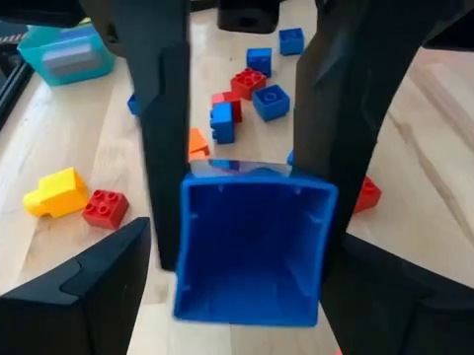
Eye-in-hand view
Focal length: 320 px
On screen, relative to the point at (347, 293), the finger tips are higher.
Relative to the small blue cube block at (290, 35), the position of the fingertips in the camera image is lower.
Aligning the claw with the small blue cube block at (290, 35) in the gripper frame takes 11.1 centimeters right and 9.3 centimeters up.
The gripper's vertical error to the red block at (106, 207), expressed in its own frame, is 7.0 centimeters down.
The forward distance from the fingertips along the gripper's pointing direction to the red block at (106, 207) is 17.4 centimeters.
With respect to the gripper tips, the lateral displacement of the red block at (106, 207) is 9.8 centimeters left.
